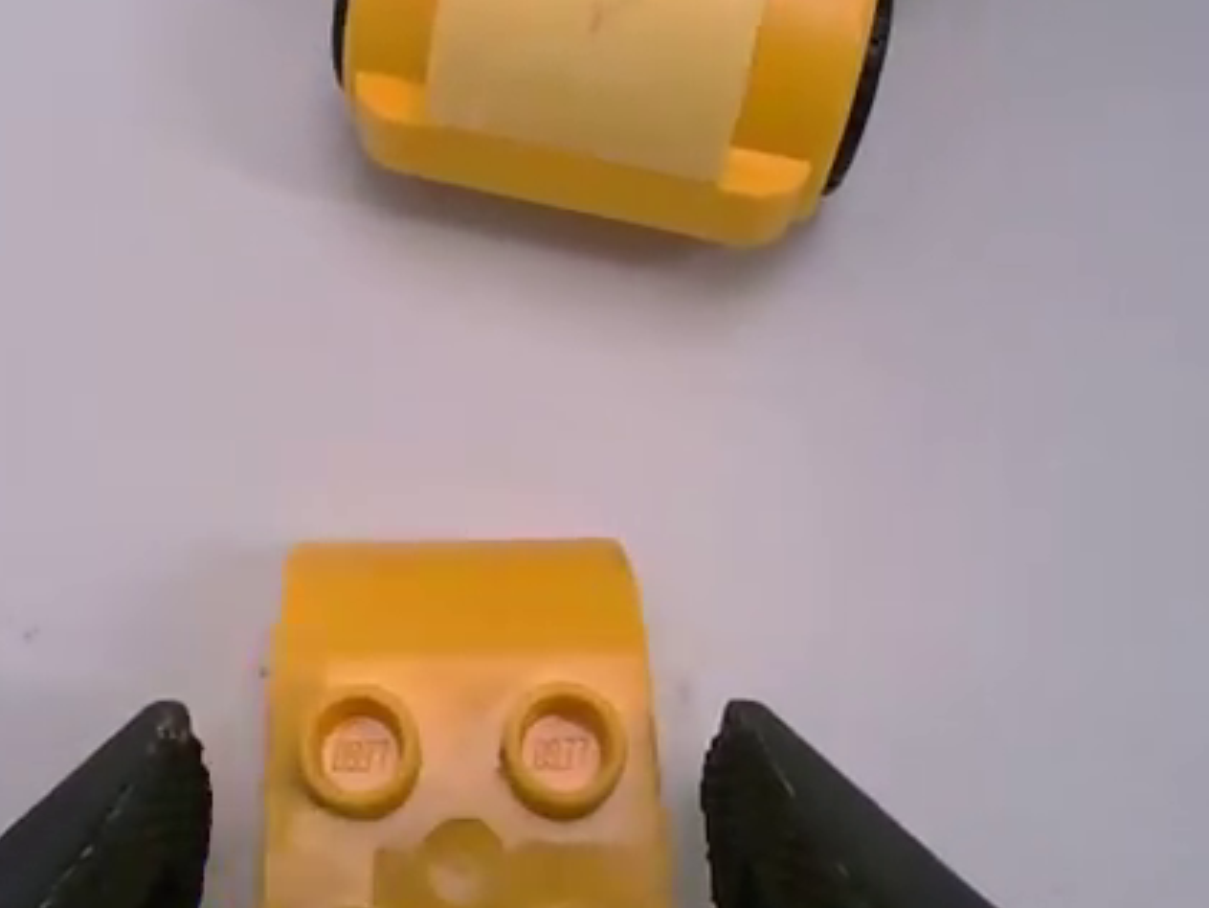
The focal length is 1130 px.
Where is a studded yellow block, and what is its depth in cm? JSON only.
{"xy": [466, 834], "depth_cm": 8.5}
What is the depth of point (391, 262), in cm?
13.8
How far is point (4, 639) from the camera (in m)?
0.116
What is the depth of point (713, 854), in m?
0.093
